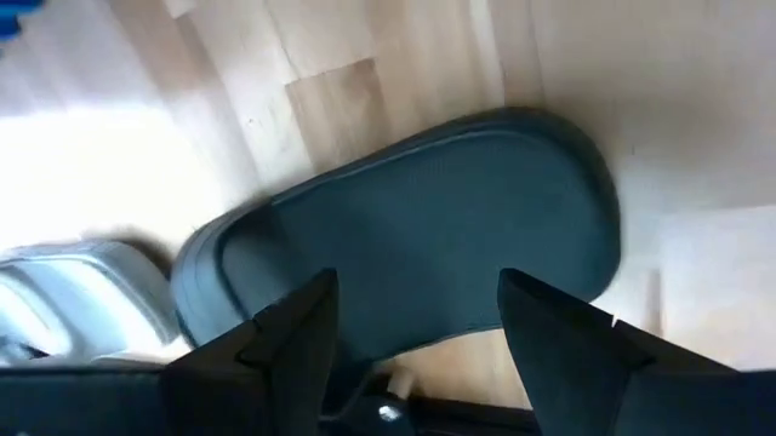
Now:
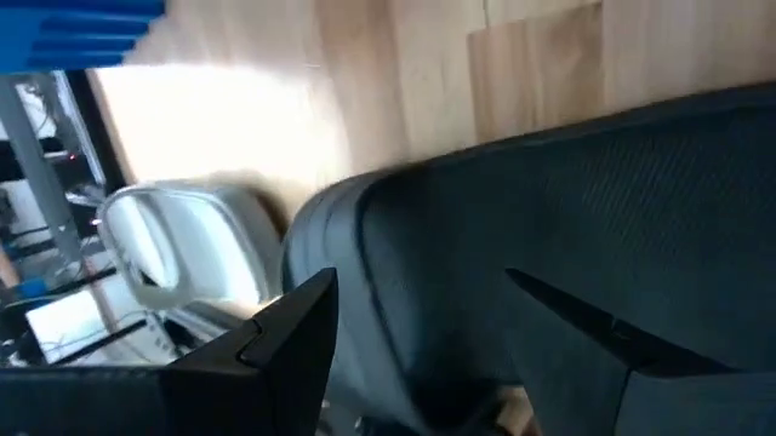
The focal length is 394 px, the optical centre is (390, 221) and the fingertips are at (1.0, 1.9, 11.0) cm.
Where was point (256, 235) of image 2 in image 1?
[142, 284]
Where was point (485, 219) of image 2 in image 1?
[328, 237]
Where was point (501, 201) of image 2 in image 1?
[335, 222]
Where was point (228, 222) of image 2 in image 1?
[109, 277]
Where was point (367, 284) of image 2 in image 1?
[238, 311]
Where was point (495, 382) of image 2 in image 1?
[371, 360]
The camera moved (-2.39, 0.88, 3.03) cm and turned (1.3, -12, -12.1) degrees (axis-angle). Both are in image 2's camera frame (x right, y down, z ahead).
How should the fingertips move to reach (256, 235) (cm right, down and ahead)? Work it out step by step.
In image 1: (142, 284)
Lens distortion: small, but the shift is too small to rely on once the turn is undone
Depth by eye ≈ 22.2 cm
Right of the camera = (x - centre x) * depth / focal length = (256 - 390) * 22.2 / 394 = -7.6 cm
Down from the camera = (y - centre y) * depth / focal length = (235 - 221) * 22.2 / 394 = 0.8 cm
Offset = (right, down, depth) - fingertips = (-7.6, 0.8, 22.2) - (1.0, 1.9, 11.0) = (-8.6, -1.1, 11.2) cm
Between the fingers? no
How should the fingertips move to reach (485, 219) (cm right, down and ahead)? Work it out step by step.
In image 1: (328, 237)
Lens distortion: small
Corrected for the turn = (328, 237) rotated by (-1.3, 12, 12.1) degrees = (408, 241)
Parallax in x = 408 - 485 = -77 px
Pixels from centre = 408 - 390 = 18 px
Depth = (focal length * move right - pixels from centre * move ahead) / parallax = (394 * (-2.39) - 18 * 3.03) / (-77) = (-941.66 - 54.54) / (-77) = -996.2 / (-77) = 12.9 cm
Right of the camera = (x - centre x) * depth / focal length = (485 - 390) * 12.9 / 394 = 3.1 cm
Down from the camera = (y - centre y) * depth / focal length = (219 - 221) * 12.9 / 394 = -0.1 cm
Offset = (right, down, depth) - fingertips = (3.1, -0.1, 12.9) - (1.0, 1.9, 11.0) = (2.1, -2.0, 1.9) cm
Between the fingers? no
